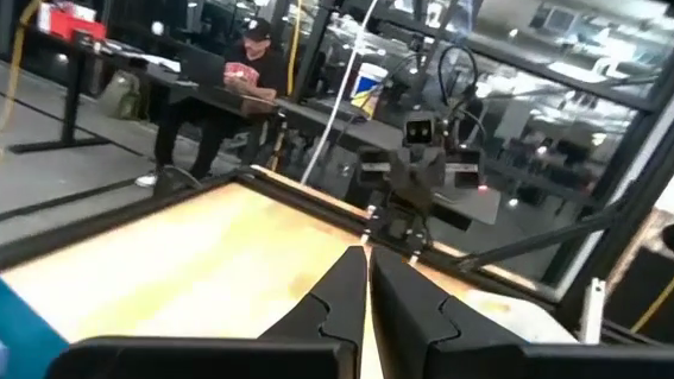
[request] Tell me how far it is between the surface at (239, 122) and the surface at (616, 144). I need it in m.
[reply] 3.21 m
[request] What's the difference between how far the surface at (644, 289) is and how far the surface at (41, 178) is from the camera in m?
[reply] 0.69 m
[request] Report the depth value at the surface at (616, 144). I need it in m.
[reply] 3.39 m
[request] Report the depth value at the surface at (107, 25). I need it in m.
[reply] 3.63 m
[request] whats closer to the camera the surface at (152, 25) or the surface at (239, 122)
[reply] the surface at (239, 122)
[request] What depth does the camera see the surface at (146, 112) at in m?
[reply] 3.71 m
